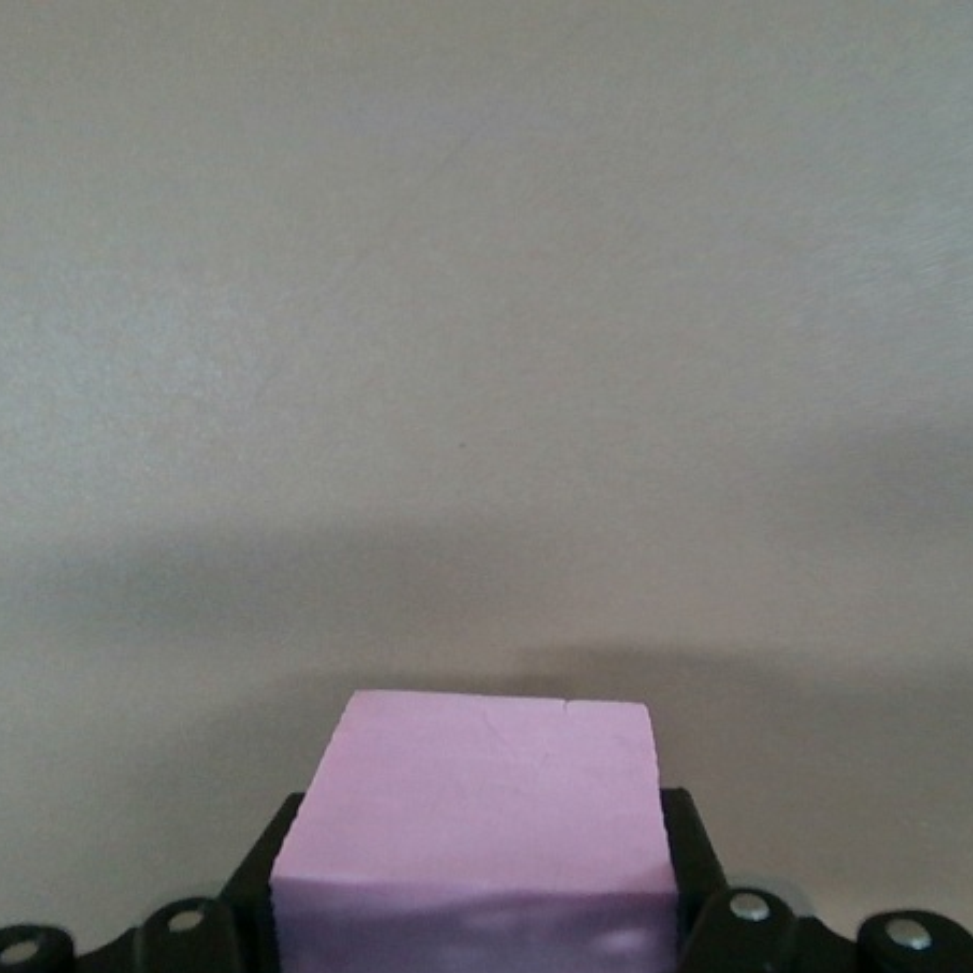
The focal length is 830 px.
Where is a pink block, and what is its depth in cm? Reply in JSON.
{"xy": [475, 875], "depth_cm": 12.0}
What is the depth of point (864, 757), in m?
0.226
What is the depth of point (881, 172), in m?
0.207
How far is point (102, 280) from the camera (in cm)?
22.6
